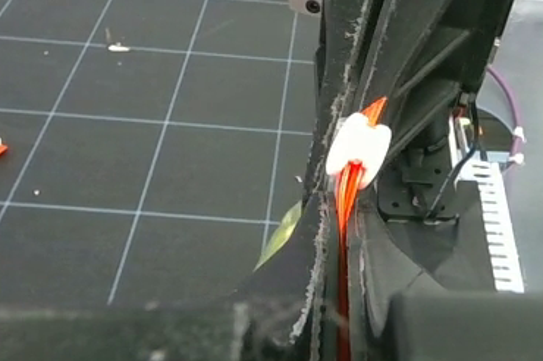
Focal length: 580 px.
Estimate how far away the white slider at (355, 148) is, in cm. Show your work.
Physical size ~ 1.2 cm
Edge pixels: (335, 139), (382, 160)
Size in pixels = sqrt((382 - 335)**2 + (160 - 139)**2) = 51 px
Depth = focal length * physical size / size in pixels = 580 * 1.2 / 51 = 13.6 cm
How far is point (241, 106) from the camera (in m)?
0.574
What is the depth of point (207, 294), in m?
0.438
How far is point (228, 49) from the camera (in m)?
0.630
